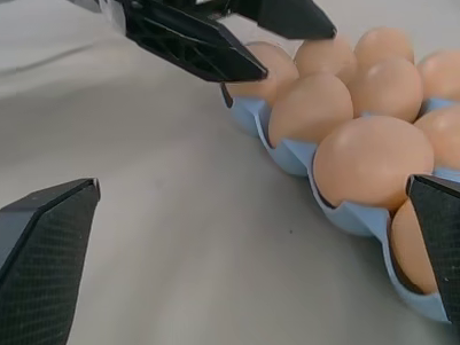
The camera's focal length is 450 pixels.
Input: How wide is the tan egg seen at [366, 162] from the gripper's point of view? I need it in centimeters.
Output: Around 4.7 centimeters across.
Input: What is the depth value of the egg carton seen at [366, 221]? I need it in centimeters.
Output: Its depth is about 17.3 centimeters.
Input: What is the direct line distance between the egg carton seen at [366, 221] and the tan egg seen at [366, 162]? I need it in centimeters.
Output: Looks like 2.3 centimeters.
